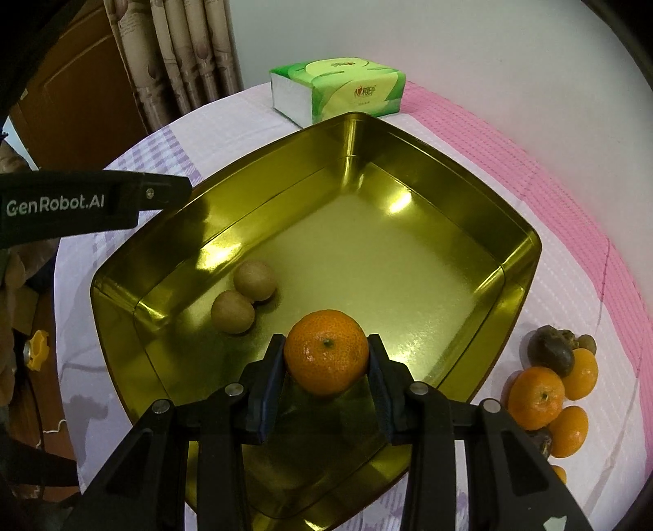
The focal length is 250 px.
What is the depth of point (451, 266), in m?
0.163
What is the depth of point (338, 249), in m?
0.168
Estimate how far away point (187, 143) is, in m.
0.240
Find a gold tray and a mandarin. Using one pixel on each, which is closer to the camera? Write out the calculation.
Gold tray: at (518, 262), depth ≈ 13.8 cm
Mandarin: at (325, 352), depth ≈ 9.8 cm
Depths: 9.8 < 13.8
Answer: mandarin
